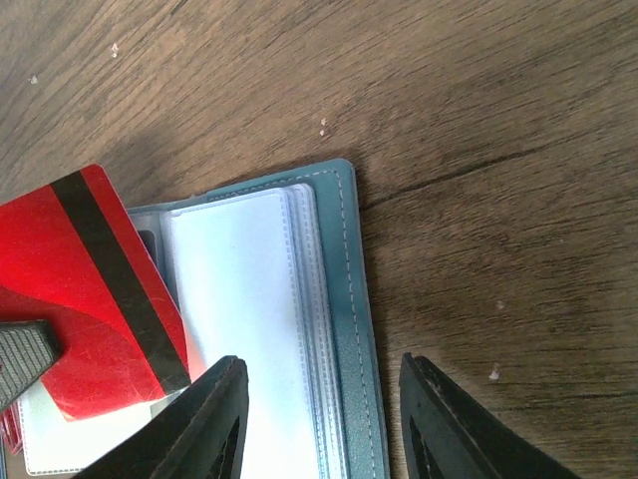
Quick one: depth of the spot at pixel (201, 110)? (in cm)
Roughly 14.8 centimeters
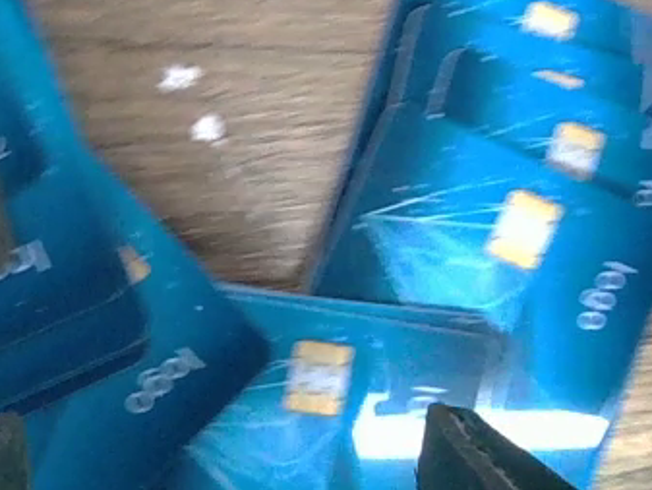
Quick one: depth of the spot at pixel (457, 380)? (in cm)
Roughly 12.5 centimeters
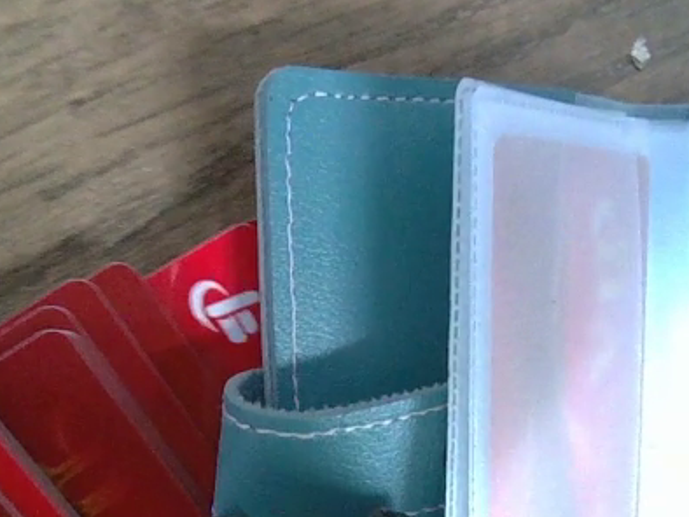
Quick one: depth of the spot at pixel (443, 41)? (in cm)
Roughly 12.2 centimeters
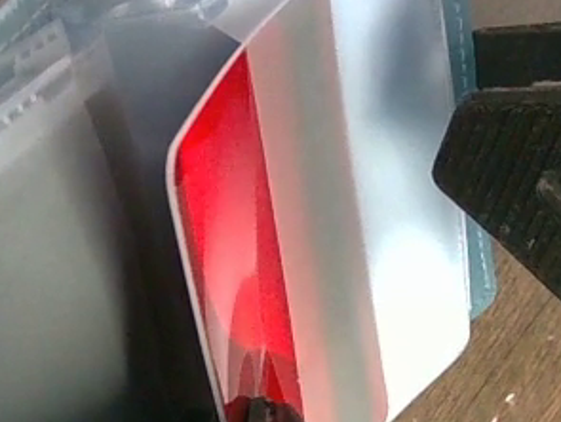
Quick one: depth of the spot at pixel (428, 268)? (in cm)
Roughly 13.6 centimeters
